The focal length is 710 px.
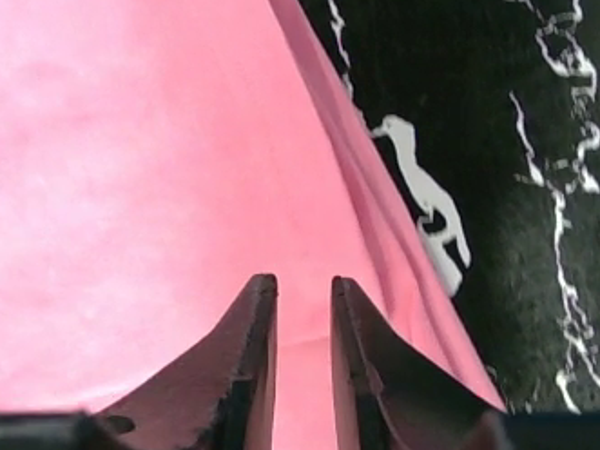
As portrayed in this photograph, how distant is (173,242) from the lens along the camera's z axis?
0.684ft

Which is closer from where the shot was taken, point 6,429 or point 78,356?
point 6,429

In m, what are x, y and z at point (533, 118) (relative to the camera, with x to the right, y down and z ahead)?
(0.062, -0.028, 0.187)

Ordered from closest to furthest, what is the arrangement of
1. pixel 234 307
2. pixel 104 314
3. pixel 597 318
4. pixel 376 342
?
1. pixel 376 342
2. pixel 234 307
3. pixel 597 318
4. pixel 104 314

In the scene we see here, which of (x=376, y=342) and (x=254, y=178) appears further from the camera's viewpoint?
(x=254, y=178)

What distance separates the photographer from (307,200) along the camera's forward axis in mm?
199

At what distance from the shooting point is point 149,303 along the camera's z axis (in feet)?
0.699

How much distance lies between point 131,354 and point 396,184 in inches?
3.74

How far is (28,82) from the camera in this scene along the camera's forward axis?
0.678ft

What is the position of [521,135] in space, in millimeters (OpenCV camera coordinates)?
(59, -24, 188)

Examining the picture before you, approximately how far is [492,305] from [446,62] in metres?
0.068

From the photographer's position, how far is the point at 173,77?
0.655 feet

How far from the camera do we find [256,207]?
0.203 meters

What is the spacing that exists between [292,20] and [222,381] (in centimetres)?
12.5

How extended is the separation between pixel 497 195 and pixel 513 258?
0.018 m

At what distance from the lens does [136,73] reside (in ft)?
0.660

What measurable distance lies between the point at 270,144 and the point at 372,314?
8.9 centimetres

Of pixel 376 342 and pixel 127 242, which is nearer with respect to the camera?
pixel 376 342

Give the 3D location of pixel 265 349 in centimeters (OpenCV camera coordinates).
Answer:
(-0.5, 1.9, 11.0)

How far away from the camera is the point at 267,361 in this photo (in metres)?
0.108

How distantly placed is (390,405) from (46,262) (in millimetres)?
159

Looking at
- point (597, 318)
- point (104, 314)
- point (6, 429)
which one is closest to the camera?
point (6, 429)

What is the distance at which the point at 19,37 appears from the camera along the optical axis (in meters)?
0.204
